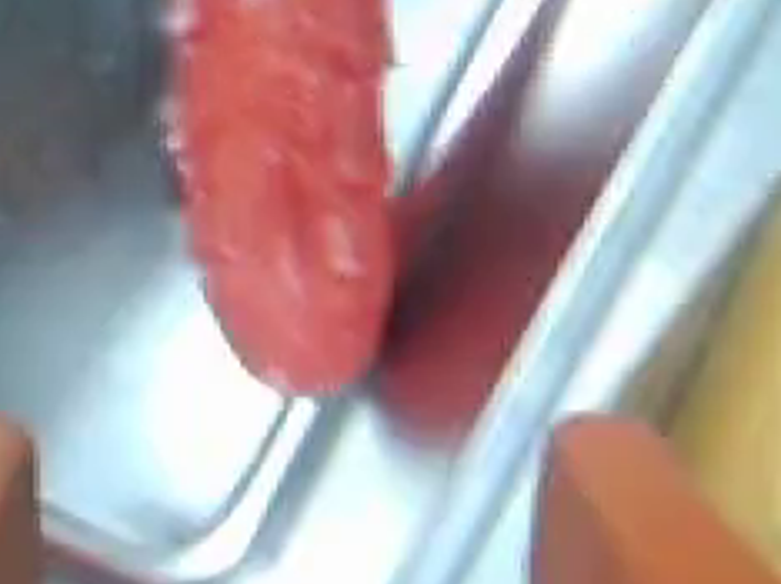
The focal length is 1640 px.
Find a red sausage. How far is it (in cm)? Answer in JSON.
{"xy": [282, 21], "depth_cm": 20.5}
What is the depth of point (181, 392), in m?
0.23
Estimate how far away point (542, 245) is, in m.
0.20
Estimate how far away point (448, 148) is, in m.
0.23
